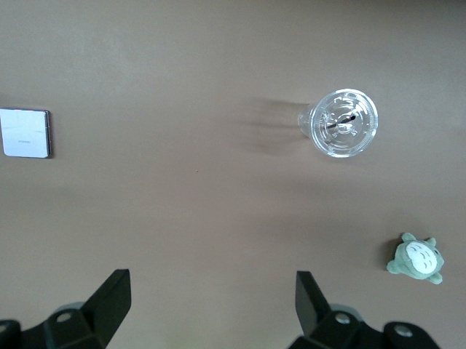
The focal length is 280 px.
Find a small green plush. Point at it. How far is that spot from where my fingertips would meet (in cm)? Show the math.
Where the fingertips would meet: pixel (216, 278), depth ≈ 16.4 cm
Small green plush: pixel (418, 259), depth ≈ 55.0 cm
Ahead = object depth − fingertip depth = 55.0 − 16.4 = 38.6 cm
Right of the fingertips ≈ 37.2 cm
Down from the fingertips ≈ 10.7 cm
Total distance = √(ahead² + right² + down²) = √(38.6² + 37.2² + 10.7²) = 54.7 cm
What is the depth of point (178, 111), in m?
0.522
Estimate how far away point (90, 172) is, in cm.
53.8
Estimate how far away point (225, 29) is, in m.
0.496
